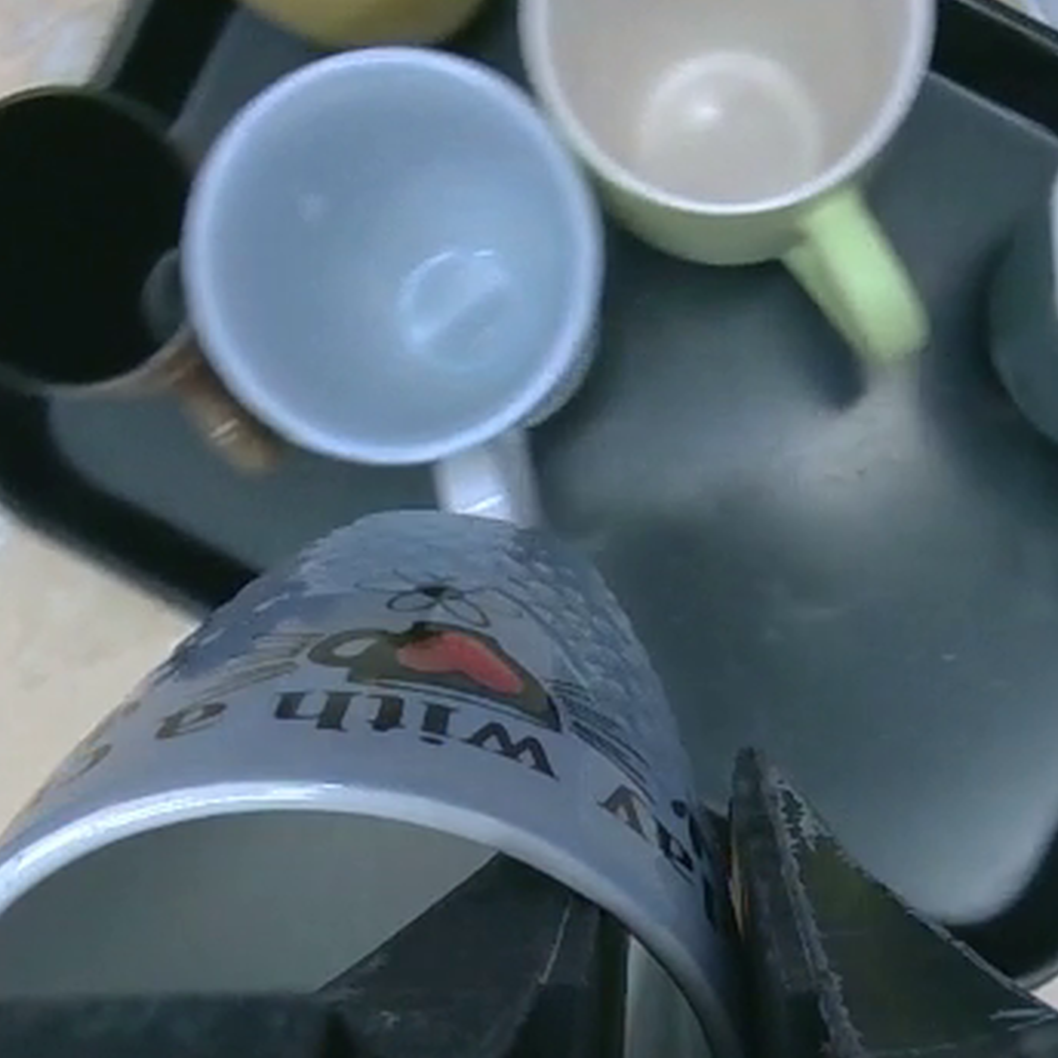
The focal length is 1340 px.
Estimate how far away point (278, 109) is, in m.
0.28
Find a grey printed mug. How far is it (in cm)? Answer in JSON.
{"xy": [395, 724], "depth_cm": 10.7}
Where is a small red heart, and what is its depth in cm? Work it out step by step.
Pixel: (447, 653)
Endpoints: (407, 644), (517, 673)
Span in the image = √((517 - 407)² + (673 - 644)²) = 114 px
Real span ≈ 1.0 cm
Depth = focal length · real span / span in the image = 1340 · 1.0 / 114 = 11.8 cm
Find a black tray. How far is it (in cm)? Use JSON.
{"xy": [856, 545], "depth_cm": 37.4}
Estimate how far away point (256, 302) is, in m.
0.29
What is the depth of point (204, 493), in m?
0.38
